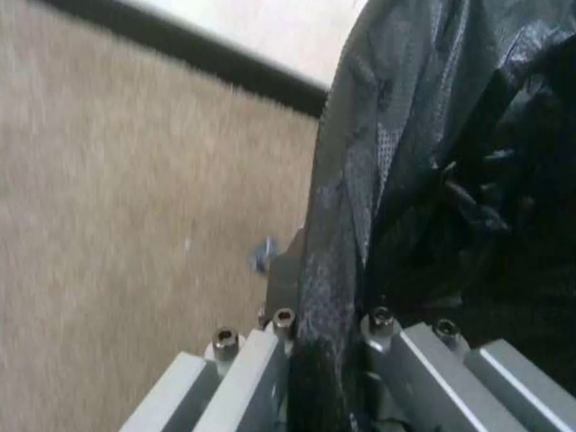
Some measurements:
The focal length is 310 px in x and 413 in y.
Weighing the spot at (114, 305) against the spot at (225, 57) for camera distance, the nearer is the spot at (114, 305).
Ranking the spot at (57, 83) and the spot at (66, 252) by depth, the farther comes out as the spot at (57, 83).
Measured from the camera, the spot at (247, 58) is four hundred eighty-nine millimetres away.
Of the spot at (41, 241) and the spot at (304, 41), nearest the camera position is the spot at (41, 241).
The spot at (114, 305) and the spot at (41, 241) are ninety-eight millimetres apart.
